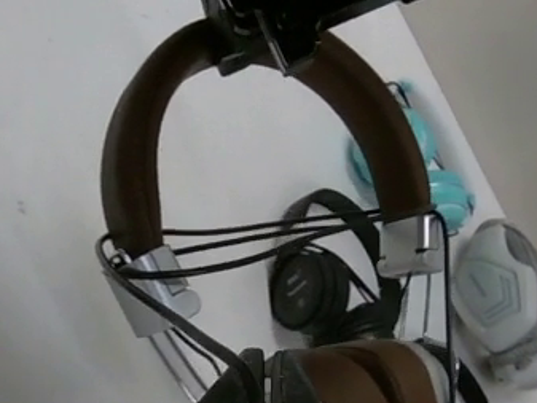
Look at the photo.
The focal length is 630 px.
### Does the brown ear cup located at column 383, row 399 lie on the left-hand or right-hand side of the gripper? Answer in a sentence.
Aligning the TCP with the brown ear cup located at column 383, row 399 requires a shift to the right.

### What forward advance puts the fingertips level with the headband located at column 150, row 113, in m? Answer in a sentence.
In the pointing direction, the distance still to close between the jaws and the headband located at column 150, row 113 is 0.10m.

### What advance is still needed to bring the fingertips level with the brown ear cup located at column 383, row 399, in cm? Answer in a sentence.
Ignoring sideways offset, the brown ear cup located at column 383, row 399 is ahead of the fingertips along the approach axis by 4cm.

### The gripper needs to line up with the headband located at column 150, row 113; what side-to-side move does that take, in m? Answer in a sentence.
In the left-right direction, the headband located at column 150, row 113 is displaced from the claw by 0.04m left.

